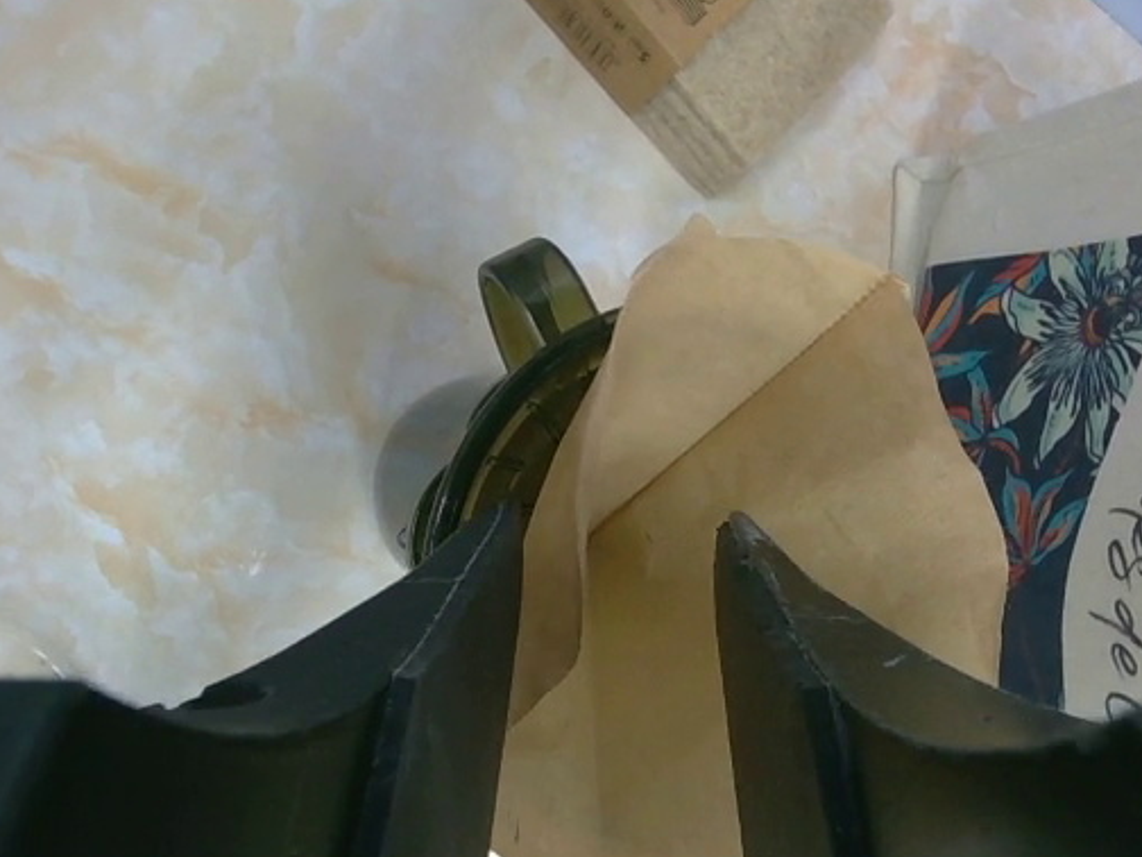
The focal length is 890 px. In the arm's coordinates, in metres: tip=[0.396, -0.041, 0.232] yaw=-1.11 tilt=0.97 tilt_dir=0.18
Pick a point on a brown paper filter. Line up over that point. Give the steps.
Brown paper filter: pixel (764, 384)
Where the gripper would land: (613, 534)
Error right in the image ≈ 0.021 m
Error up in the image ≈ 0.024 m
Image right, in the arm's axes = (cos(yaw), sin(yaw)) = (cos(-1.11), sin(-1.11)) = (0.445, -0.896)
Image up, in the arm's axes = (-sin(yaw), cos(yaw)) = (0.896, 0.445)
Move = error right * image right + error up * image up = 0.021 * (0.445, -0.896) + 0.024 * (0.896, 0.445) = (0.031, -0.008) m
Target = tip + move = (0.396, -0.041) + (0.031, -0.008) = (0.427, -0.049) m
Distance to move = sqrt(0.031^2 + (-0.008)^2) = 0.032 m
Lined up before the move (within 0.02 m)? 0.032 >= 0.02, so no
